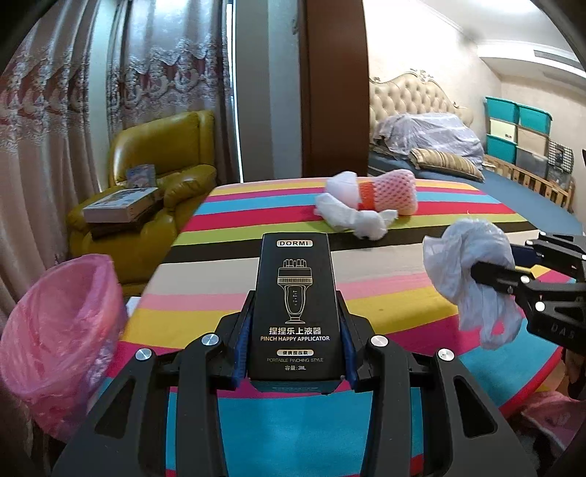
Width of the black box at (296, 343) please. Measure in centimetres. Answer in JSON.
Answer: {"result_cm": 3.9}
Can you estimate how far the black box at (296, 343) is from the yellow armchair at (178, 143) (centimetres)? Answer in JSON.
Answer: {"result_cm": 156.5}
